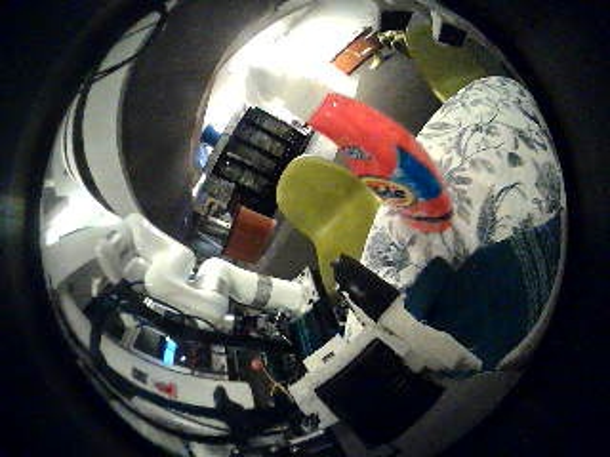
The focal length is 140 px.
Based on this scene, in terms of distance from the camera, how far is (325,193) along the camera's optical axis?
80.3 centimetres

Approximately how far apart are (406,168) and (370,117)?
0.168ft

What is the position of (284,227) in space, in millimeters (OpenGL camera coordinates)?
(-356, -41, -2708)

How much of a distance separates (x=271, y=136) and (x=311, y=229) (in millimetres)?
3365

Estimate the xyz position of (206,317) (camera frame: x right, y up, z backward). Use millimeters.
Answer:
(-205, -194, -237)

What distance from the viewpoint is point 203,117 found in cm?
214.8

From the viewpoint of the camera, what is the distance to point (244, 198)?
3.487 meters

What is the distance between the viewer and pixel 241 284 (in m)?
0.350

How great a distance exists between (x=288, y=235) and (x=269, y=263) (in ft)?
2.411

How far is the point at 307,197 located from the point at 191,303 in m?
0.722

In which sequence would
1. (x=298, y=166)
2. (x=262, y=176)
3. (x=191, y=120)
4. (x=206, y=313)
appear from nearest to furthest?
(x=206, y=313) < (x=298, y=166) < (x=191, y=120) < (x=262, y=176)

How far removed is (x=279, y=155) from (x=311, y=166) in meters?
3.255

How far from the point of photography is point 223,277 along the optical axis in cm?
32.2

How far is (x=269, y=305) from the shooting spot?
0.386 metres

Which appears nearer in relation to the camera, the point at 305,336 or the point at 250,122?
the point at 305,336

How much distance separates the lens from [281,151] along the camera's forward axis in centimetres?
350.1

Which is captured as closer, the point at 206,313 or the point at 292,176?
the point at 206,313

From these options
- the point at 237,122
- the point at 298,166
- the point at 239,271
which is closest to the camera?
the point at 239,271

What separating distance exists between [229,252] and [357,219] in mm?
3019

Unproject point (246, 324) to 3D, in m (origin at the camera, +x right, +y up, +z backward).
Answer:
(-0.226, -0.393, -0.482)

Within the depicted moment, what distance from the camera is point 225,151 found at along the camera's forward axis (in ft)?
9.965

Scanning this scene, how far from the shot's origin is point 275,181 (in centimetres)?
374.2
